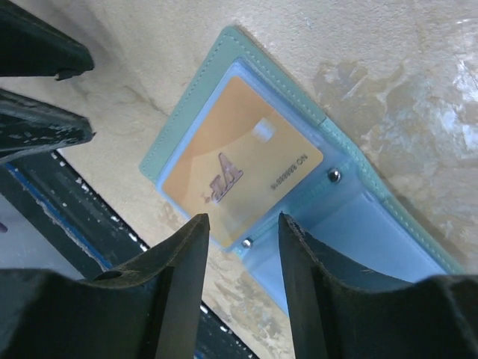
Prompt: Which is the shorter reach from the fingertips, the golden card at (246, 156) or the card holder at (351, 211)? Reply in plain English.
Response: Out of the golden card at (246, 156) and the card holder at (351, 211), the TCP is closer to the golden card.

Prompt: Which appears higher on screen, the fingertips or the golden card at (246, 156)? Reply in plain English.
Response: The golden card at (246, 156) is higher in the image.

